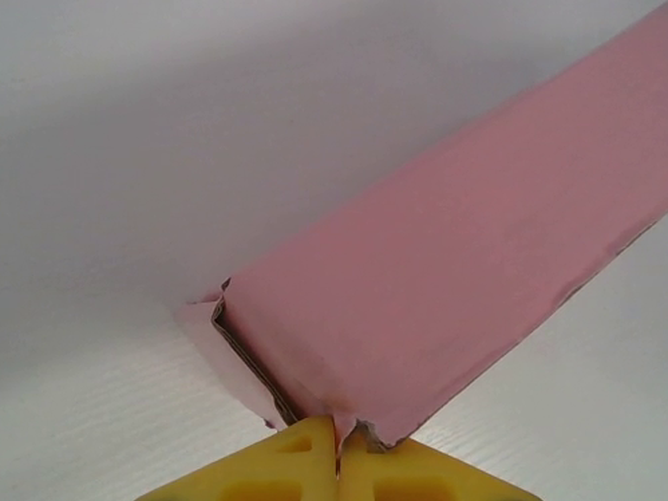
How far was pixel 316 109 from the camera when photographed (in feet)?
0.72

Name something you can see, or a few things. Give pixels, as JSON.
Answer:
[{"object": "paper box", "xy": [481, 241]}]

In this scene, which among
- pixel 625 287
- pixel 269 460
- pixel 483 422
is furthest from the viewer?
pixel 625 287

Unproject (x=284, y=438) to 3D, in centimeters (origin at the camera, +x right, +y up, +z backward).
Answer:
(-0.8, -2.9, -8.1)

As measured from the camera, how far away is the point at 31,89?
0.18m

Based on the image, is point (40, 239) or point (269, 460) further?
point (40, 239)

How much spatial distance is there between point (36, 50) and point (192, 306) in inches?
4.13

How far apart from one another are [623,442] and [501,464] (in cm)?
7.3

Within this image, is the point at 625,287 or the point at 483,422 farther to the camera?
the point at 625,287

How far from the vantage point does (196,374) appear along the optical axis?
0.19 meters

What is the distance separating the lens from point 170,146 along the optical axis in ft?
0.63

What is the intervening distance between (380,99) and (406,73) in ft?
0.07

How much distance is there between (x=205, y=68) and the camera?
0.20m

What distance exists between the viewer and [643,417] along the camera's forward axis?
264 mm

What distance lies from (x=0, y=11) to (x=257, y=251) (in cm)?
12.2

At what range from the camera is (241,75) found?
208 mm

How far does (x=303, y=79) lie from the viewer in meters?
0.22

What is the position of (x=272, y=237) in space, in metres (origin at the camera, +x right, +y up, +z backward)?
(-0.024, 0.005, -0.203)
